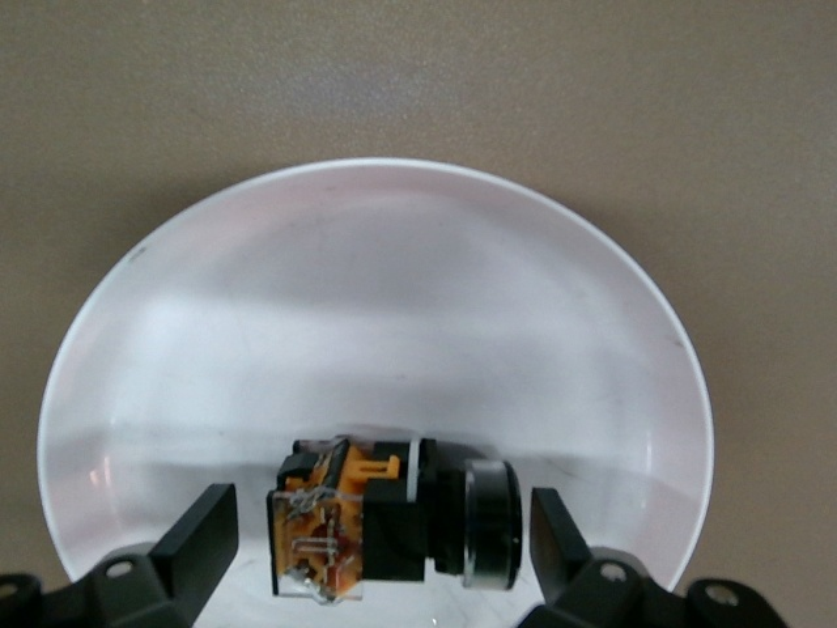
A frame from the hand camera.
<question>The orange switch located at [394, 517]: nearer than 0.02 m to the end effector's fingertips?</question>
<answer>no</answer>
